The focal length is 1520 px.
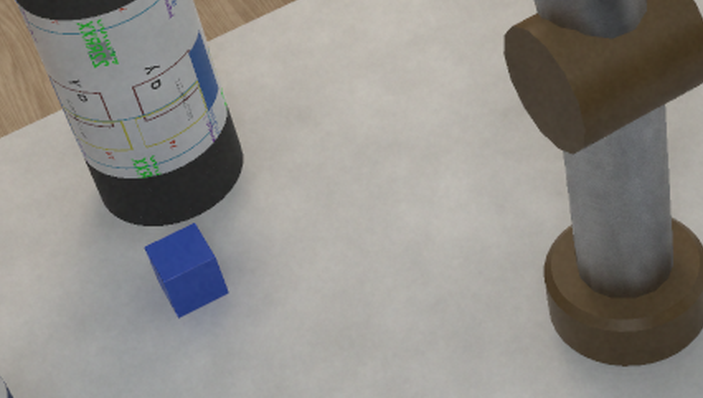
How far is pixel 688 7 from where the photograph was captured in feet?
2.046

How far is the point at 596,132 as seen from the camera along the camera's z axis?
627 millimetres

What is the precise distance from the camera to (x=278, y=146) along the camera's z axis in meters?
0.895

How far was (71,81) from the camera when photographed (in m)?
0.794

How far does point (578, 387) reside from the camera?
2.426 ft

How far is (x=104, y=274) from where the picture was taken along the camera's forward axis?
84.9 centimetres

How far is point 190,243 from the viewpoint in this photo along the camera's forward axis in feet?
2.659

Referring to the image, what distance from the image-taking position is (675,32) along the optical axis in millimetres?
622
